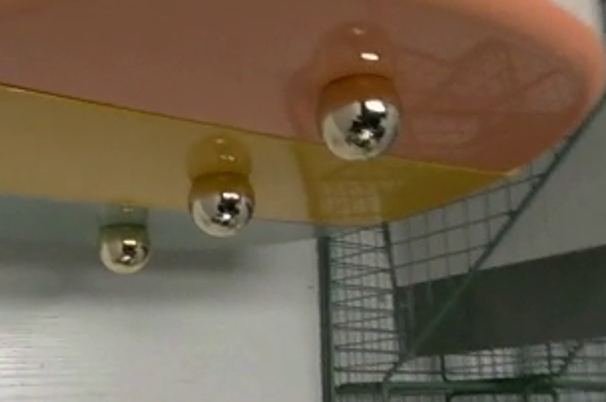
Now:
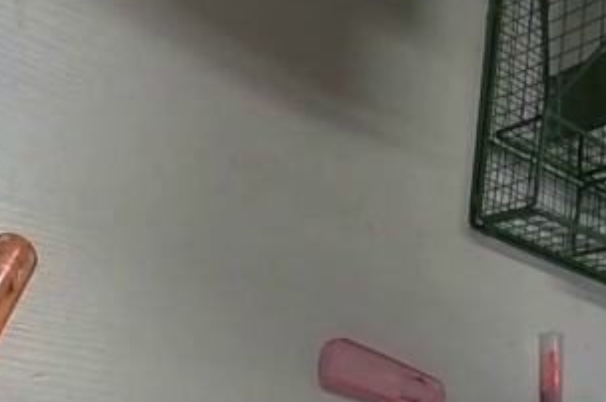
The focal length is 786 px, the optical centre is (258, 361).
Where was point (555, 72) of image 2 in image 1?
[409, 279]
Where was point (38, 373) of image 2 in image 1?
out of view
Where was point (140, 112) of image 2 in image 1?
out of view
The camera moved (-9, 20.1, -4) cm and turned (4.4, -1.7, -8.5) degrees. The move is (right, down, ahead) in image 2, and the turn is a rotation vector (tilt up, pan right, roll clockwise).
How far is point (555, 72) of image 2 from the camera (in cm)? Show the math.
Match in image 1: (409, 279)
Lens distortion: small
With the camera's turn undone = (409, 279) rotated by (-4.4, 1.7, 8.5) degrees = (439, 364)
Parallax in y = 364 − 72 = 292 px
Pixels from centre = 364 − 361 = 3 px
Depth = (focal length × move down − pixels from centre × move ahead) ÷ parallax = (786 × 20.1 − 3 × (-4)) ÷ 292 = (15798.6 − (-12)) ÷ 292 = 15810.6 ÷ 292 = 54.1 cm
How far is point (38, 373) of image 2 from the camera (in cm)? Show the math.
Match in image 1: out of view, so can't triangulate
Estimated depth ≈ 33.6 cm
